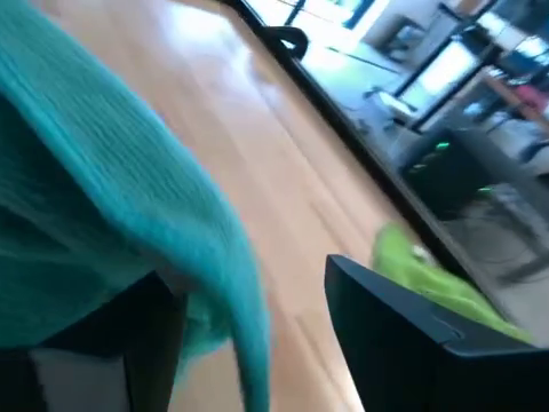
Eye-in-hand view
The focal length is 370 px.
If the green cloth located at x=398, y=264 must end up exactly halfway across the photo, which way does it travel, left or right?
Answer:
left
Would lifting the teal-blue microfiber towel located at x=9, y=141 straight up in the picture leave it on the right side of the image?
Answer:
no
